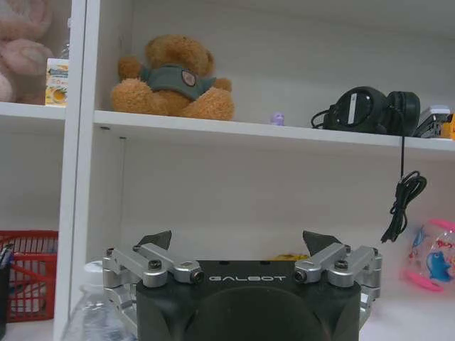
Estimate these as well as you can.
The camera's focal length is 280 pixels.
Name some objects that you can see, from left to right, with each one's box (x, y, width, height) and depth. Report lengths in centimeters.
- red plastic basket: [0, 231, 58, 92]; 45.2 cm
- yellow object: [46, 58, 22, 49]; 42.1 cm
- clear plastic bottle: [58, 18, 13, 42]; 48.2 cm
- clear plastic bottle: [62, 261, 74, 80]; 23.0 cm
- brown teddy bear: [111, 35, 123, 85]; 52.6 cm
- small purple toy: [270, 112, 14, 14]; 53.3 cm
- black headphones: [311, 87, 109, 49]; 50.9 cm

